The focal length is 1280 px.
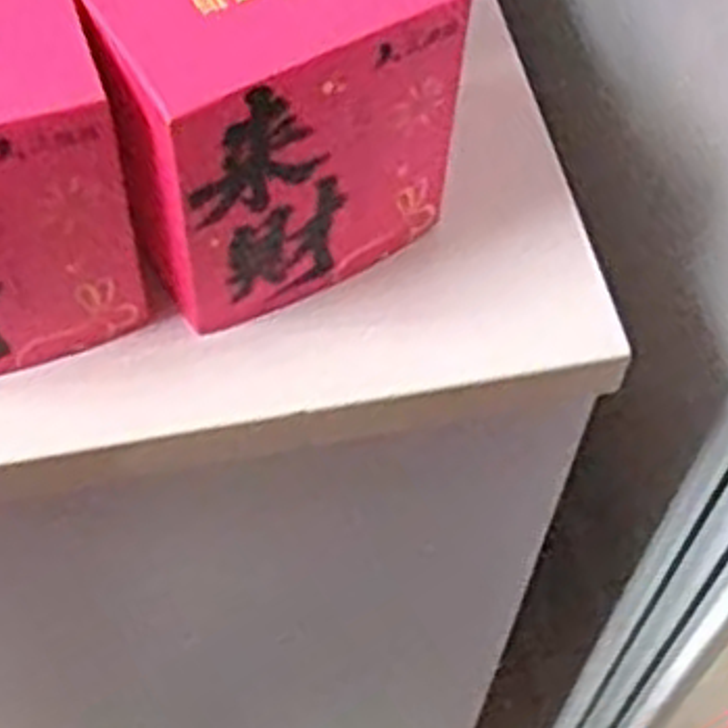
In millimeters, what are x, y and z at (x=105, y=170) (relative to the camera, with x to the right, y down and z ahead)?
(-78, -58, 387)

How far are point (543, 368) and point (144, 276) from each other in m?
0.14

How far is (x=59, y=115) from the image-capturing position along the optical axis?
36.5cm

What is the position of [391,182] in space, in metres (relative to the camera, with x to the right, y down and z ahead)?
(0.009, -0.061, 0.442)

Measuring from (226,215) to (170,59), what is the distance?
0.183 ft

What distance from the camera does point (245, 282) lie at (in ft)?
1.44

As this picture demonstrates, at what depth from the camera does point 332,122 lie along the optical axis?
0.40 metres

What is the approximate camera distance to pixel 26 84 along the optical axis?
368 millimetres

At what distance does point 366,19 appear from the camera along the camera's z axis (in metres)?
0.38

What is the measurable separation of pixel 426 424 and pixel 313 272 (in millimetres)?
69

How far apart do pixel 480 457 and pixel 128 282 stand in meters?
0.16

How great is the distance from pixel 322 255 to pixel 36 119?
12.0 cm

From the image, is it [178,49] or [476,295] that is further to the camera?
[476,295]

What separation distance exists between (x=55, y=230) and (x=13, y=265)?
0.063 ft

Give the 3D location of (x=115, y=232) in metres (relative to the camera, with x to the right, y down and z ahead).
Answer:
(-0.079, -0.042, 0.410)

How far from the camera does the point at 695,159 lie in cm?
56.8

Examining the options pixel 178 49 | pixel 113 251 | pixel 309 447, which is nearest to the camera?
pixel 178 49

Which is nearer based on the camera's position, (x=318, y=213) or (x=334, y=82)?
(x=334, y=82)

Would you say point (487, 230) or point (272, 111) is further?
point (487, 230)

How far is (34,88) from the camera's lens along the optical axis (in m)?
0.37

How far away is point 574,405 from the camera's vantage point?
49.2cm

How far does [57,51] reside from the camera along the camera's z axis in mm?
373

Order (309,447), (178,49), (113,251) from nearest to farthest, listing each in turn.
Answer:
(178,49)
(113,251)
(309,447)
